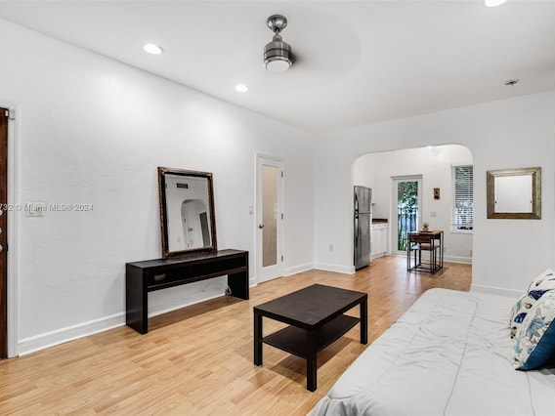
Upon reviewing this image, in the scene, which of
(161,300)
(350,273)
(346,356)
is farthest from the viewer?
(350,273)

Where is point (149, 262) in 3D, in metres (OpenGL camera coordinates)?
(-1.40, -0.59, -3.30)

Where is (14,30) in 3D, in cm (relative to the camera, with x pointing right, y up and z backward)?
(-220, 148, -254)

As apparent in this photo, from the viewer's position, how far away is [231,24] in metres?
2.53

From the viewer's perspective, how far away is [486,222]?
4.26m

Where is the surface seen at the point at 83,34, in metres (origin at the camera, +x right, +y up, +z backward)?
(-1.72, 1.54, -2.69)

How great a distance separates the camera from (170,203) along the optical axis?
360cm

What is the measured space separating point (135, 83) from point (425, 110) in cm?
405

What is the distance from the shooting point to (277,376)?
219cm

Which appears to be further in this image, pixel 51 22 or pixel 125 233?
pixel 125 233

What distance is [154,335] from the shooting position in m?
2.93

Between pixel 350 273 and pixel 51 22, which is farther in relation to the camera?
pixel 350 273

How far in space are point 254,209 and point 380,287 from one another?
2309mm

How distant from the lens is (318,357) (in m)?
2.46

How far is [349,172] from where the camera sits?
5.69m

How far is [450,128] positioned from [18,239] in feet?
17.8

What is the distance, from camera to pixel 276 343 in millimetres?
2285

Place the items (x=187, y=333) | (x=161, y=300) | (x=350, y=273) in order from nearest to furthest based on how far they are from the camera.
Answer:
(x=187, y=333) → (x=161, y=300) → (x=350, y=273)

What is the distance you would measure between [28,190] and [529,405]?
3523mm

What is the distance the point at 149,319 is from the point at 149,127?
2.15 m

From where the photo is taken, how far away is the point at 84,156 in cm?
294

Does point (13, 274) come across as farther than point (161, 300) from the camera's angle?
No

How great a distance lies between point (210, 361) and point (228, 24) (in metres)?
2.78
